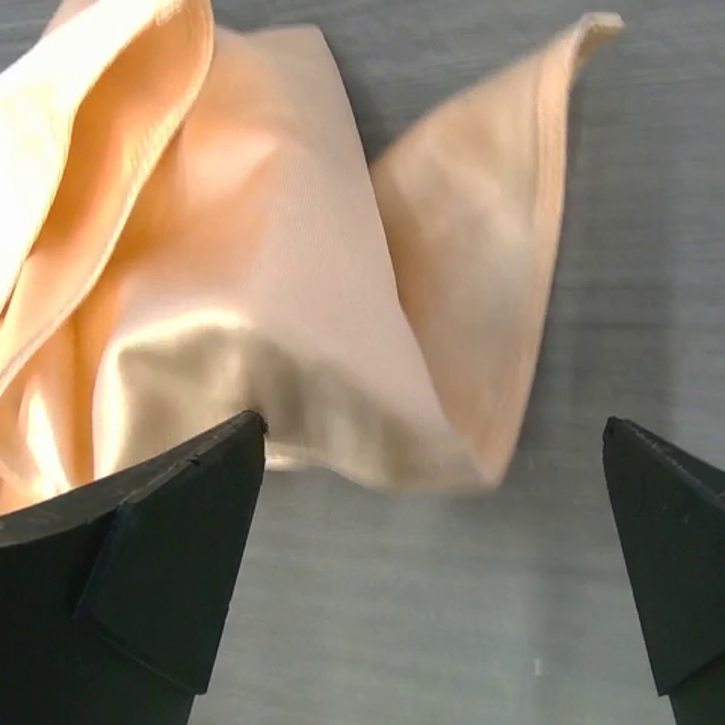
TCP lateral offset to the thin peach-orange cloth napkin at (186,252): 6.4 cm left
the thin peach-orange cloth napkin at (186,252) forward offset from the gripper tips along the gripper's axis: 3.7 cm
